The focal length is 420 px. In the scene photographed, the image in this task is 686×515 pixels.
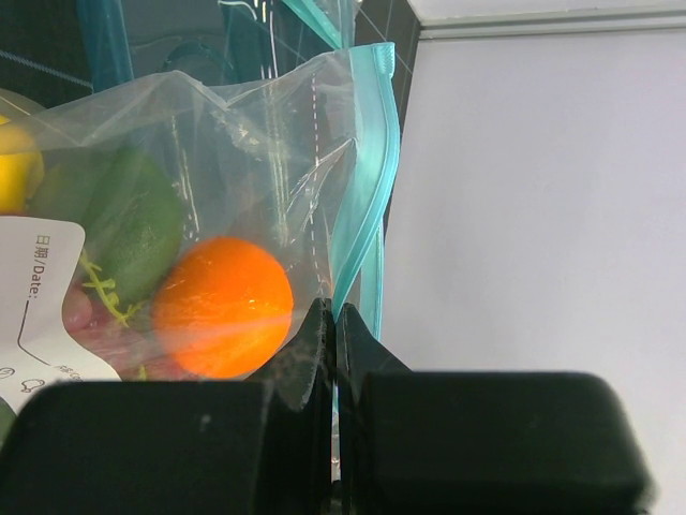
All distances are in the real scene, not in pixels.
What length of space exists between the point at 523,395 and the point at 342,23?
0.528 meters

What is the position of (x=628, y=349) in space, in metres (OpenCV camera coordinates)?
(0.454, 0.142, 0.664)

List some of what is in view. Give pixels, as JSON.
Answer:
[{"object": "white label", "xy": [43, 290]}, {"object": "lemon", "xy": [13, 161]}]

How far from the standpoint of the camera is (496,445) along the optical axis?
0.102ft

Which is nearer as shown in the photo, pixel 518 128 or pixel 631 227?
pixel 631 227

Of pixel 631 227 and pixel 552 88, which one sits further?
pixel 552 88

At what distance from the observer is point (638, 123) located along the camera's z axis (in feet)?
2.149

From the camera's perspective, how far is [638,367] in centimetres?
65.8

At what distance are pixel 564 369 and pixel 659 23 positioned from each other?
0.558 metres

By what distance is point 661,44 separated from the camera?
640 millimetres

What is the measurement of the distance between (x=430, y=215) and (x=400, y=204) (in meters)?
0.064

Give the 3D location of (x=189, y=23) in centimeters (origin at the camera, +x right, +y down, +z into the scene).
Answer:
(-12.1, -18.5, 32.6)

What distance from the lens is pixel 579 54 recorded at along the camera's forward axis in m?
0.688

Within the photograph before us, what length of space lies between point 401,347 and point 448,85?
50.8 centimetres

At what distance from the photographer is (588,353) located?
0.689 metres

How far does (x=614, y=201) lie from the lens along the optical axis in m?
0.671

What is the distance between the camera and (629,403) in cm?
66.4

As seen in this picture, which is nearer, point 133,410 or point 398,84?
point 133,410
